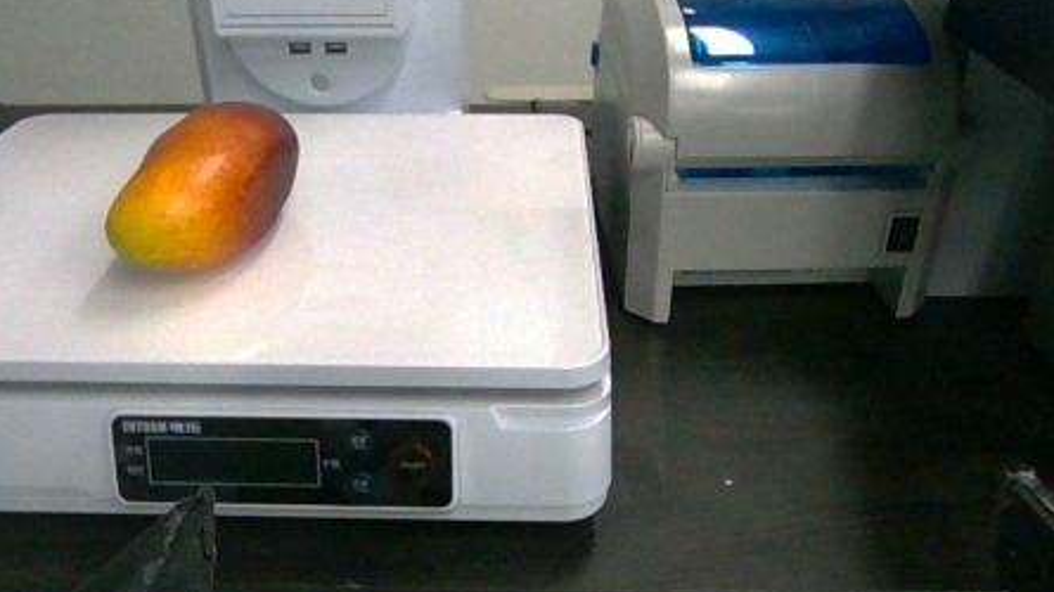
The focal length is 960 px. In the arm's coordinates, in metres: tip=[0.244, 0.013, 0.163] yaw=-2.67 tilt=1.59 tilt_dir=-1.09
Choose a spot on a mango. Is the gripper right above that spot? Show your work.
Mango: at (202, 188)
Spot straight below the gripper: below the image
Offset right in the image ~ -0.139 m
Offset up in the image ~ 0.290 m
Image right, in the arm's axes = (cos(yaw), sin(yaw)) = (cos(-2.67), sin(-2.67)) = (-0.891, -0.454)
Image up, in the arm's axes = (-sin(yaw), cos(yaw)) = (0.454, -0.891)
Move = offset right * image right + offset up * image up = -0.139 * (-0.891, -0.454) + 0.290 * (0.454, -0.891) = (0.256, -0.195) m
Goal = tip + move = (0.244, 0.013) + (0.256, -0.195) = (0.500, -0.182) m
Length of the move = sqrt(0.256**2 + (-0.195)**2) = 0.322 m
Lined up (within 0.02 m)? 0.322 >= 0.02, so no
